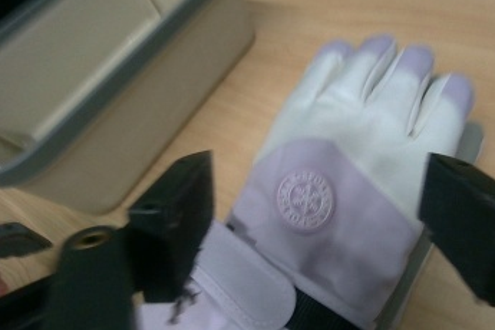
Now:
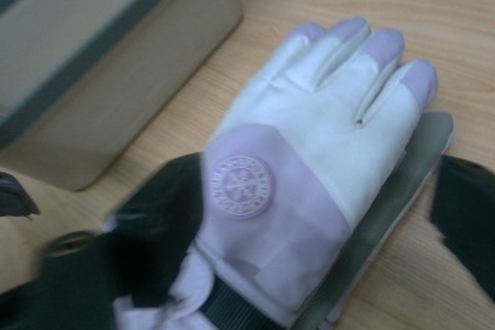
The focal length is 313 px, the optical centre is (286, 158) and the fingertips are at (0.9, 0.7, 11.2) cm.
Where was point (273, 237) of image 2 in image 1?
[341, 248]
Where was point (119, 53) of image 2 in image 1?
[147, 74]
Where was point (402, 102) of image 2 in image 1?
[447, 114]
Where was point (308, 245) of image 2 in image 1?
[376, 254]
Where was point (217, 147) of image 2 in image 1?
[272, 162]
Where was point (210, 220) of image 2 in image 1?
[280, 235]
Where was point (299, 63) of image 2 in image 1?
[341, 80]
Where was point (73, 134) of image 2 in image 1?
[101, 156]
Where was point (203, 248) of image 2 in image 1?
[276, 263]
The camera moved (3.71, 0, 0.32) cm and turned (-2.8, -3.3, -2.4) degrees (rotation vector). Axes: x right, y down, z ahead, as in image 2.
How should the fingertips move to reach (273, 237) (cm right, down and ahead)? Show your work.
In image 1: (341, 248)
Lens distortion: small
Corrected for the turn = (341, 248) rotated by (2.8, 3.3, 2.4) degrees = (355, 235)
Disparity in x = 355 − 273 = 82 px
Pixels from centre = 355 − 286 = 69 px
Depth = (focal length × move right − pixels from centre × move ahead) / disparity = (313 × 3.71 − 69 × 0.32) / 82 = (1161.23 − 22.08) / 82 = 1139.15 / 82 = 13.9 cm
Right of the camera = (x − centre x) × depth / focal length = (273 − 286) × 13.9 / 313 = -0.6 cm
Down from the camera = (y − centre y) × depth / focal length = (237 − 158) × 13.9 / 313 = 3.5 cm
From the fingertips = (right, down, depth) − fingertips = (-0.6, 3.5, 13.9) − (0.9, 0.7, 11.2) = (-1.5, 2.8, 2.7) cm
Is that point where the fingertips would close? no
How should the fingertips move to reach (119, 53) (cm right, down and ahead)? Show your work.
In image 1: (147, 74)
Lens distortion: small
Corrected for the turn = (147, 74) rotated by (2.8, 3.3, 2.4) degrees = (170, 54)
Disparity in x = 170 − 119 = 51 px
Pixels from centre = 170 − 286 = -116 px
Depth = (focal length × move right − pixels from centre × move ahead) / disparity = (313 × 3.71 − (-116) × 0.32) / 51 = (1161.23 − (-37.12)) / 51 = 1198.35 / 51 = 23.5 cm
Right of the camera = (x − centre x) × depth / focal length = (119 − 286) × 23.5 / 313 = -12.5 cm
Down from the camera = (y − centre y) × depth / focal length = (53 − 158) × 23.5 / 313 = -7.9 cm
From the fingertips = (right, down, depth) − fingertips = (-12.5, -7.9, 23.5) − (0.9, 0.7, 11.2) = (-13.4, -8.6, 12.3) cm
Is that point where the fingertips would close? no
